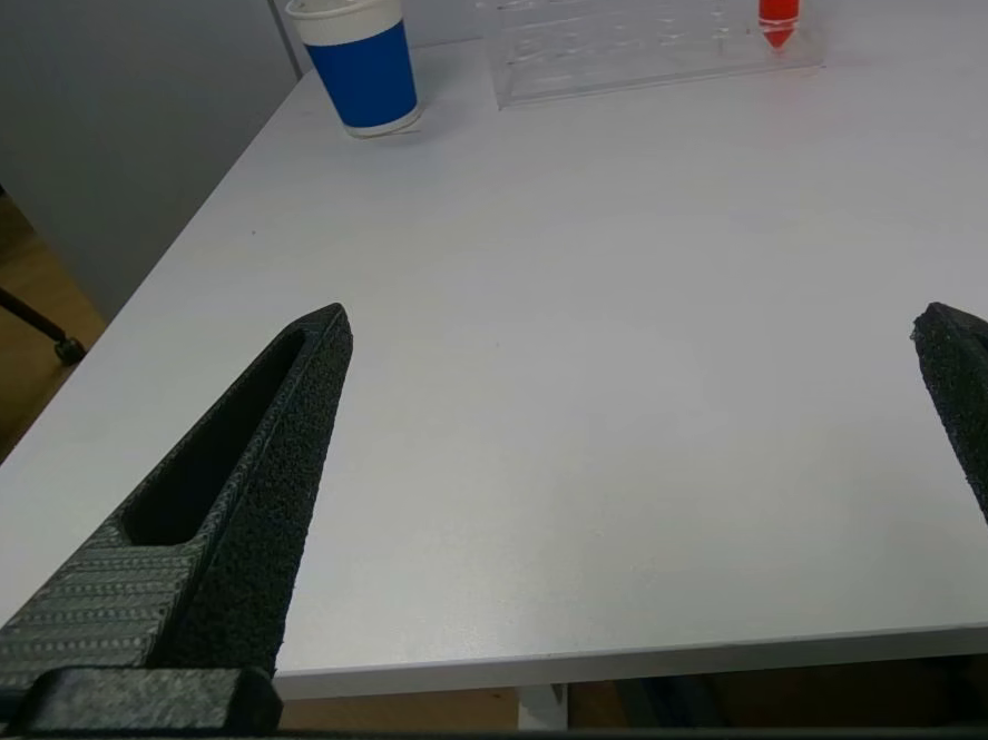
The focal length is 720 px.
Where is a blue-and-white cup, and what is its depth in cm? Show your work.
Position in the image: (345, 13)
Opposite edges: (315, 66), (407, 49)
Span in the image = sqrt((407 - 315)^2 + (66 - 49)^2) = 94 px
Real span ≈ 6.4 cm
Depth = focal length * real span / span in the image = 720 * 6.4 / 94 = 49.0 cm
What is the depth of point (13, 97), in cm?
77.9
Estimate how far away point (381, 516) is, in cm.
26.7
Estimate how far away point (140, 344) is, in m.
0.372
